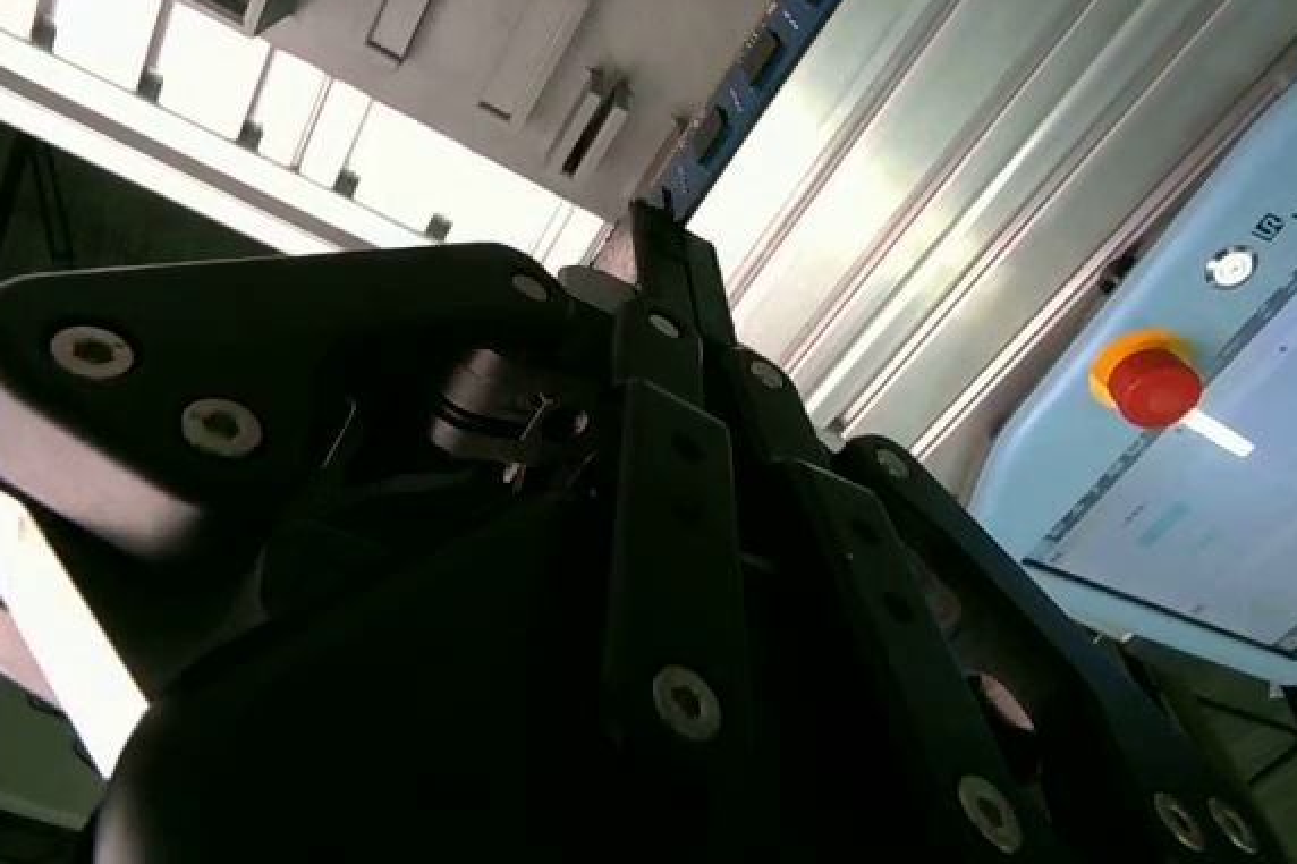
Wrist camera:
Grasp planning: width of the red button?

About 30mm, judging by the image.

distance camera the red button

Around 328mm.

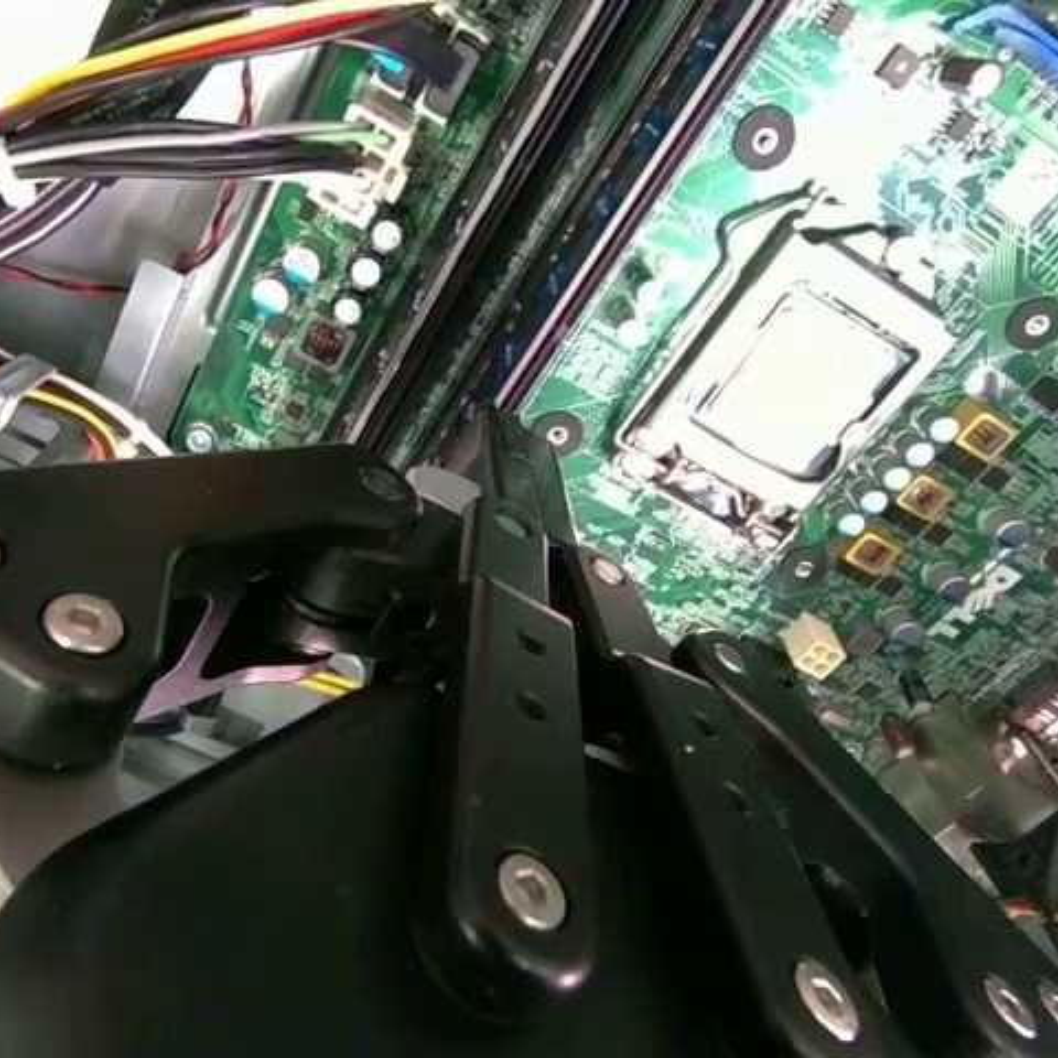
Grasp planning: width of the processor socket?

About 52mm, judging by the image.

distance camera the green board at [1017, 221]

Around 178mm.

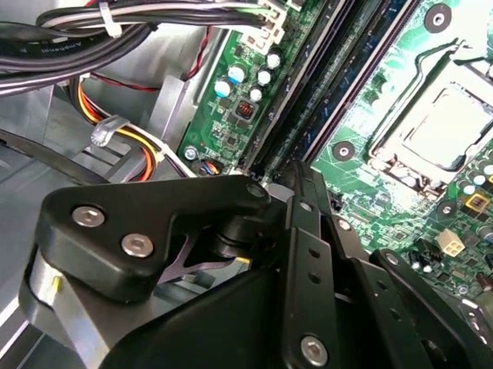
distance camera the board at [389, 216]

Around 213mm.

